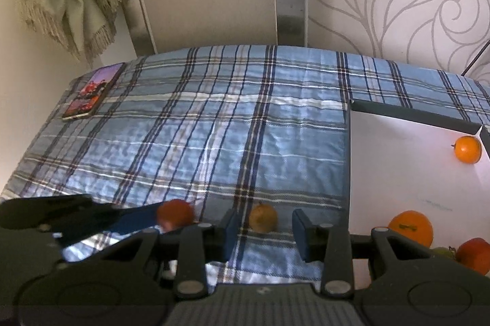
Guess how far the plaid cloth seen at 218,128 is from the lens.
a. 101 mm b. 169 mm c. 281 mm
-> c
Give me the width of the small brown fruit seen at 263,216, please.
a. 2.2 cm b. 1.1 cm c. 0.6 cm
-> a
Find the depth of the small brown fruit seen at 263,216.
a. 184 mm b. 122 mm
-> a
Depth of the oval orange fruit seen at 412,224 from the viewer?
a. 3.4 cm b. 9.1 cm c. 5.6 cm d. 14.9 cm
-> d
